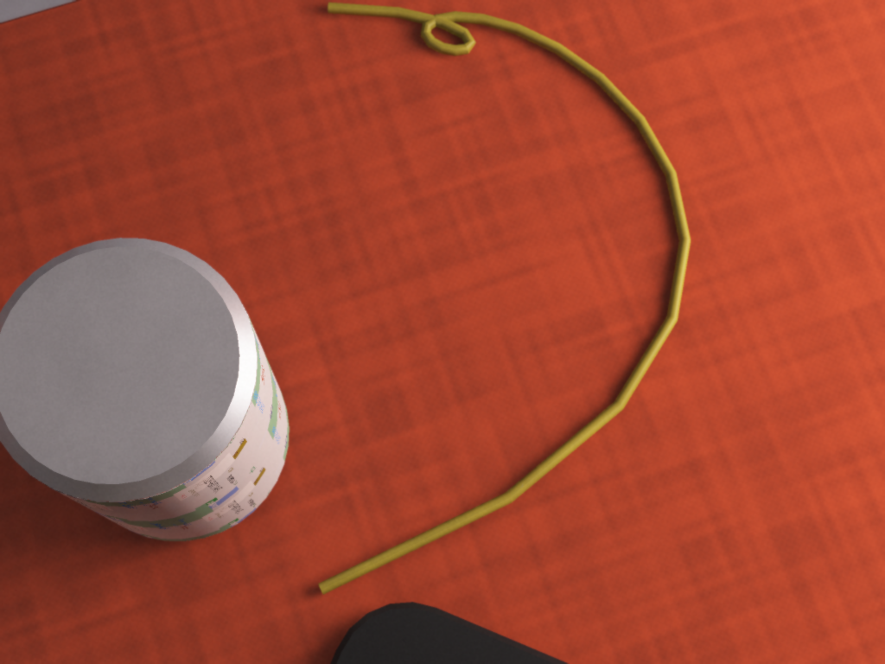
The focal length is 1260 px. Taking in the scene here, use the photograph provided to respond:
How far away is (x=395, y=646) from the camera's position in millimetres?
420

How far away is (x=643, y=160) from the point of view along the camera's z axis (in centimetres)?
48.0

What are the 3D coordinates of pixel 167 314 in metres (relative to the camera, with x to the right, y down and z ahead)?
(-0.075, -0.005, 0.344)

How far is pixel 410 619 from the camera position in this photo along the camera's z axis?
42.3cm

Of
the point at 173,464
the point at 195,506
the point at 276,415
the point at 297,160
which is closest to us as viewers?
the point at 173,464

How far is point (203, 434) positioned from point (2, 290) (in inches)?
6.36

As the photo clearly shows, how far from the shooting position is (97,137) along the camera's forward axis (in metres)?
0.475

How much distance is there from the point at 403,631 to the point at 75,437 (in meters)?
0.141

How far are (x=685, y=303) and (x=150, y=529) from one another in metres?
0.207

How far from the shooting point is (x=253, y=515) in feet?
1.444

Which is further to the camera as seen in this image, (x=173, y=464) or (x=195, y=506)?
(x=195, y=506)

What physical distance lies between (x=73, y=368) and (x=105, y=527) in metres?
0.115

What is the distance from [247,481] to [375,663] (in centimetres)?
7.9

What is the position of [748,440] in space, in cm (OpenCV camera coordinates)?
(11.0, 3.9, 45.2)

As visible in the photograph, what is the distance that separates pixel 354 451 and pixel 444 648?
0.247ft

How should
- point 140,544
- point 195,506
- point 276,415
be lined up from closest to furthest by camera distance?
1. point 195,506
2. point 276,415
3. point 140,544

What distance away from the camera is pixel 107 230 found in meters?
0.466

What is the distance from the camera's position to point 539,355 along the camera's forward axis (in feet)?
1.504

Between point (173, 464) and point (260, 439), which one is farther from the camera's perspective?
point (260, 439)

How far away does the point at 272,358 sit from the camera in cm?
45.5

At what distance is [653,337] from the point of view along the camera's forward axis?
0.459m

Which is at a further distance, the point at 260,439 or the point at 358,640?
the point at 358,640

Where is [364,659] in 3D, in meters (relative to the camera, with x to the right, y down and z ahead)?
(-0.026, 0.108, 0.419)
